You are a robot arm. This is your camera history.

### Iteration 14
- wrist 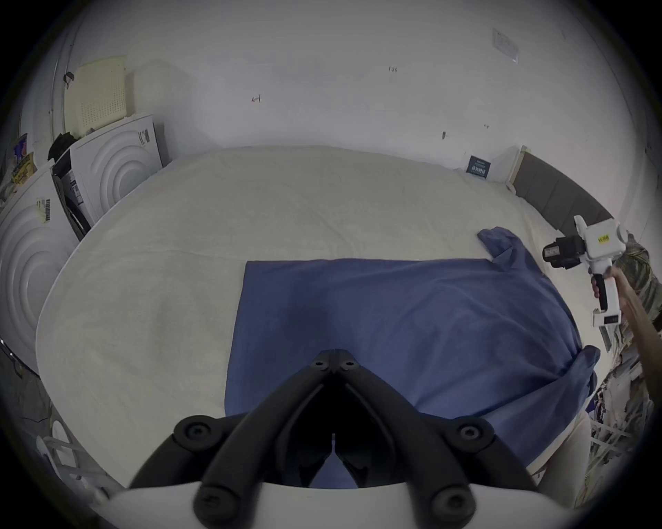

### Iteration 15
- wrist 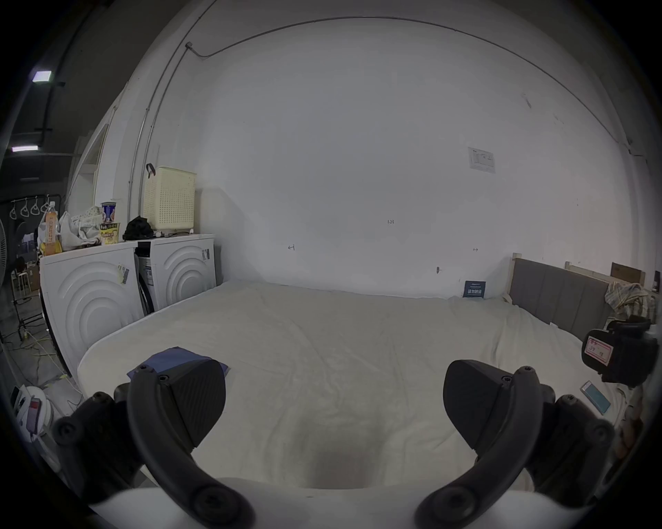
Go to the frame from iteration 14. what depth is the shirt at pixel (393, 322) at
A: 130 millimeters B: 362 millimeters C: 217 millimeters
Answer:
C
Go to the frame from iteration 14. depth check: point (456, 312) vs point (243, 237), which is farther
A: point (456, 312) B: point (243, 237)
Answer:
B
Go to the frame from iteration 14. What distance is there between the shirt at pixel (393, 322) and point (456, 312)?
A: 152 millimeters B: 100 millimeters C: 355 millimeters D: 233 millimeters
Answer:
B
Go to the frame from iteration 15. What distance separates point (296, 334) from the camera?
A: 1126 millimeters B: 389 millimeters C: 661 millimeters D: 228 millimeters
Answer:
C
